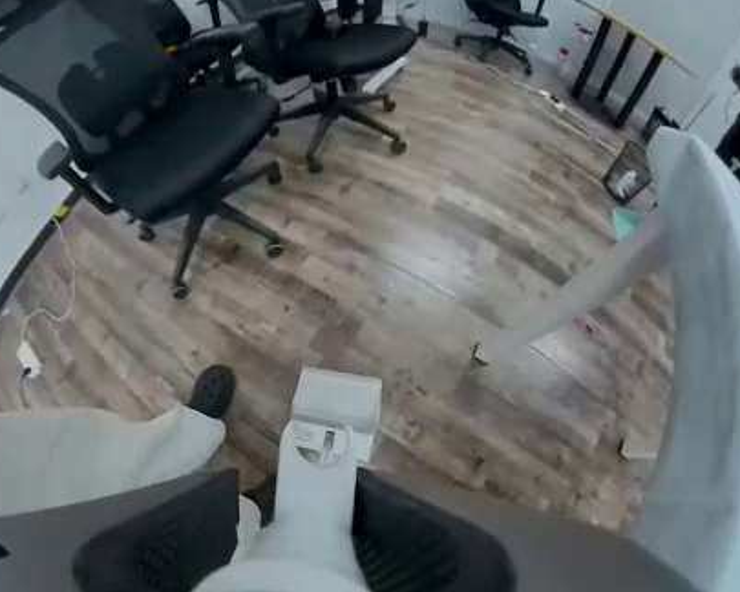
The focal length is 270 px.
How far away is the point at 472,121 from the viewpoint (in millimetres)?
1405

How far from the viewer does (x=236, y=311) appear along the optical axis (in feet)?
2.780

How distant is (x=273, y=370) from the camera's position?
2.559 ft

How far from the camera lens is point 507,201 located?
3.821 ft

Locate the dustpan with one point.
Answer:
(329,410)

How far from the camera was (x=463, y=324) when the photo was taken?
0.910 metres

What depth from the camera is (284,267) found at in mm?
932

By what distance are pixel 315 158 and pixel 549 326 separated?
1.013 meters

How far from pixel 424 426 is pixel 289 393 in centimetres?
41.2

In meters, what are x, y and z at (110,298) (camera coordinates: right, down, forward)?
(-1.045, -0.025, 0.813)

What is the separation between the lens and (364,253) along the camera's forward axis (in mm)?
982

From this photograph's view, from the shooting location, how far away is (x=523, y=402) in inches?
32.69

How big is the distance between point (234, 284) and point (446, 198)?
0.887 m

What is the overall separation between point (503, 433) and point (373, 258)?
70.1cm

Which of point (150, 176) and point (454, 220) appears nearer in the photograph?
point (150, 176)

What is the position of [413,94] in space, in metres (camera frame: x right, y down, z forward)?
(0.301, -1.152, 1.480)
